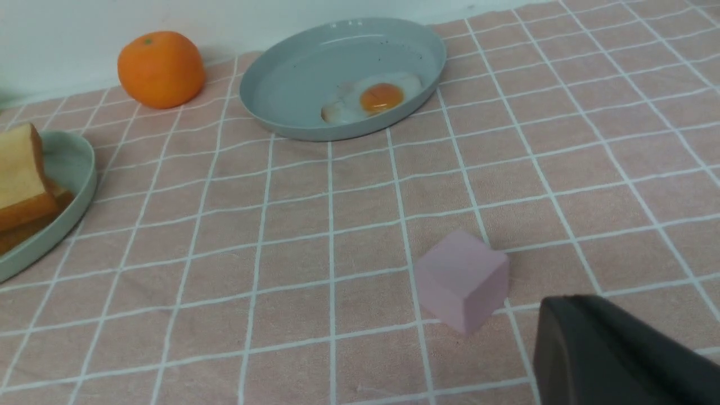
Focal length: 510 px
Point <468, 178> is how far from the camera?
0.352 metres
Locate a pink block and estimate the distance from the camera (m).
<460, 281>, 0.245 metres
